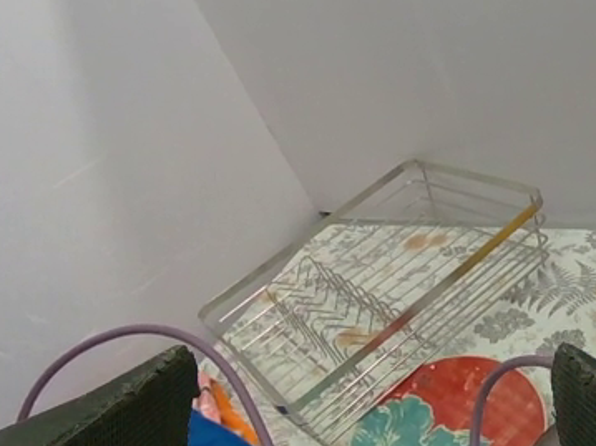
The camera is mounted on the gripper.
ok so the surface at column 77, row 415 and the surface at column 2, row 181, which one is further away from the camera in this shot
The surface at column 2, row 181

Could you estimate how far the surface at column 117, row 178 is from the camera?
98.0 cm

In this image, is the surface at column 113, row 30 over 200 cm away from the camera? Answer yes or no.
No

